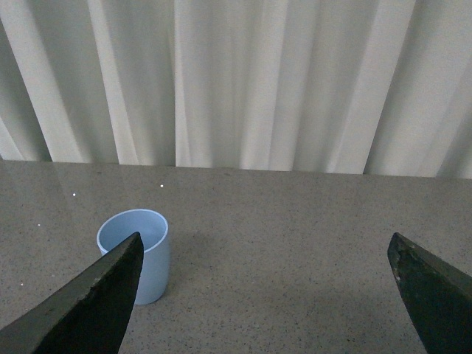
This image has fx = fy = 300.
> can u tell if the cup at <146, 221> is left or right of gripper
left
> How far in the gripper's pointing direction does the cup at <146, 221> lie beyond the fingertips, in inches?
8.6 inches
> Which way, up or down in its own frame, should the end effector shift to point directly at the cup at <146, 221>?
down
